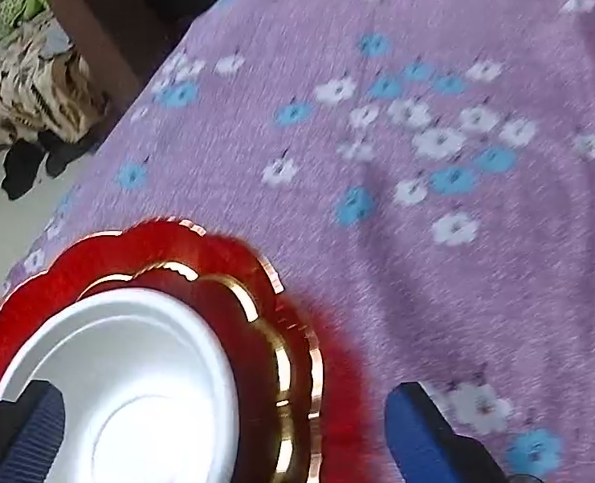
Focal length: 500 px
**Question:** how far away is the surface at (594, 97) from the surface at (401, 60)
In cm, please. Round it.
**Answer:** ~13 cm.

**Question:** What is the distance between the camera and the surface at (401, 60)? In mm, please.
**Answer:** ~306 mm.

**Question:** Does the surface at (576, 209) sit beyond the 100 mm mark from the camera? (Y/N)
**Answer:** Y.

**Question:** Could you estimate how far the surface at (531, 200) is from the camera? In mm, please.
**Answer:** ~222 mm.

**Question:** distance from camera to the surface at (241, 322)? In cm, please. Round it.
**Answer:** ~21 cm.

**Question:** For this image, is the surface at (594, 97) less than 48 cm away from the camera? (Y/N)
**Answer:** Y.

